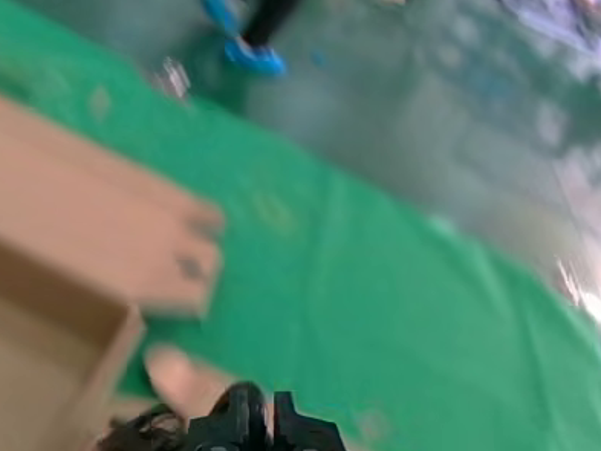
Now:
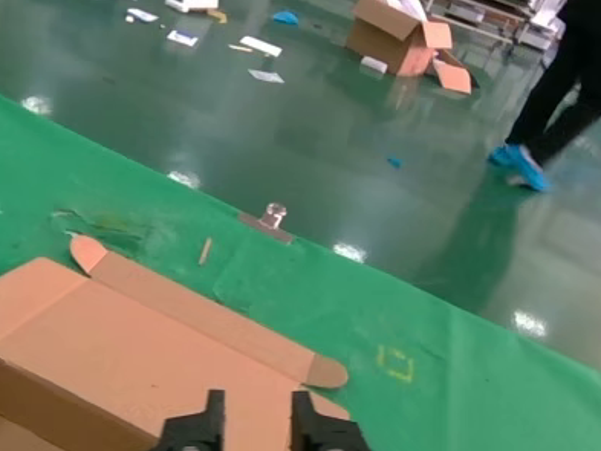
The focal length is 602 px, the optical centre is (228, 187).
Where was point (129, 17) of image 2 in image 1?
out of view
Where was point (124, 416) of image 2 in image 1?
out of view
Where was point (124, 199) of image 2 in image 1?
[17, 47]
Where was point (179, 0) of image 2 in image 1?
out of view
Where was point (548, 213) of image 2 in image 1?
[461, 122]
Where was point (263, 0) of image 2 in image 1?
out of view
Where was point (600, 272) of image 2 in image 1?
[499, 177]
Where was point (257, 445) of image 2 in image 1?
[124, 263]
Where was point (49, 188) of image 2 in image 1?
out of view
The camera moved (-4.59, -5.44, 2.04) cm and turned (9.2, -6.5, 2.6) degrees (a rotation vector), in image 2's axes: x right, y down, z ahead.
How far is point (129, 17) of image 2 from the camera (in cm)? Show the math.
In image 1: out of view, so can't triangulate
Depth ≈ 381.0 cm
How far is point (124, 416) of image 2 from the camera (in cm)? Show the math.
In image 1: out of view, so can't triangulate
Depth ≈ 42.1 cm
